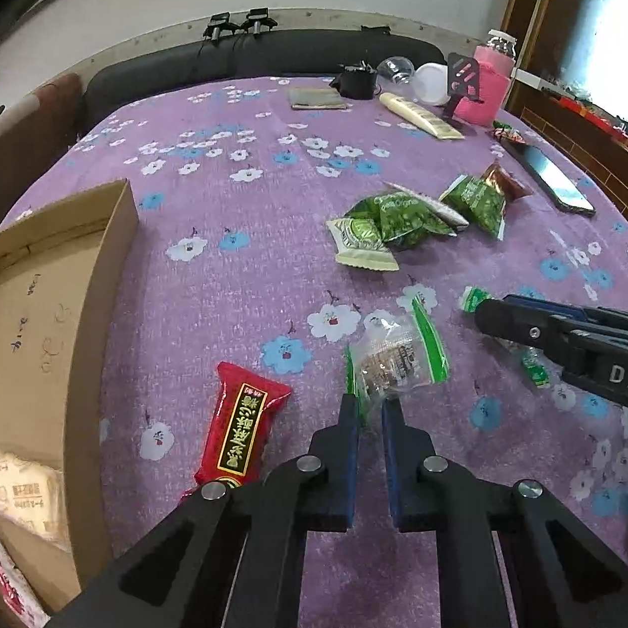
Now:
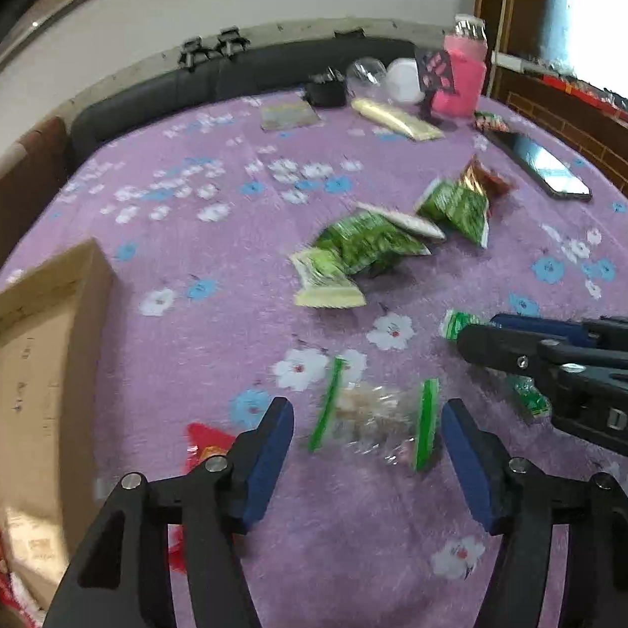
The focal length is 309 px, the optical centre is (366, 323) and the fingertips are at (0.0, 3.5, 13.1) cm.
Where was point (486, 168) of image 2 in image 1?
[506, 172]
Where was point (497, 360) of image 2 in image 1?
[511, 330]
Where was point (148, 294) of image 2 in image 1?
[176, 241]
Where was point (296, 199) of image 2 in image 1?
[329, 174]
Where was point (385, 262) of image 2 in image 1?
[415, 238]
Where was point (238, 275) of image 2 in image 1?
[271, 232]
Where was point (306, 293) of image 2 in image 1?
[344, 253]
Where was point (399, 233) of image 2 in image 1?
[430, 214]
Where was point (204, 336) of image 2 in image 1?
[235, 284]
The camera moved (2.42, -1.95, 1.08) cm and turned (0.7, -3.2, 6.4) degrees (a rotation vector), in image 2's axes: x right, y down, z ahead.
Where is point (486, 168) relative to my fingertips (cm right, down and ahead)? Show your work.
Same point in image 1: (506, 172)
Lens distortion: too large to triangulate
Estimated depth ~ 22.0 cm
Right of the camera ~ 10.0 cm
Down from the camera ~ -12.9 cm
From the fingertips = (right, down, depth) - fingertips = (10.0, -12.9, 22.0) - (0.0, 3.5, 13.1) = (10.0, -16.4, 8.9) cm
Between the fingers? no
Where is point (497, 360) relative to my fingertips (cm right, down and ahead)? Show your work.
Same point in image 1: (511, 330)
Lens distortion: too large to triangulate
Estimated depth ~ 11.9 cm
Right of the camera ~ 5.4 cm
Down from the camera ~ 1.5 cm
From the fingertips = (right, down, depth) - fingertips = (5.4, 1.5, 11.9) - (0.0, 3.5, 13.1) = (5.4, -2.0, -1.2) cm
Between the fingers? no
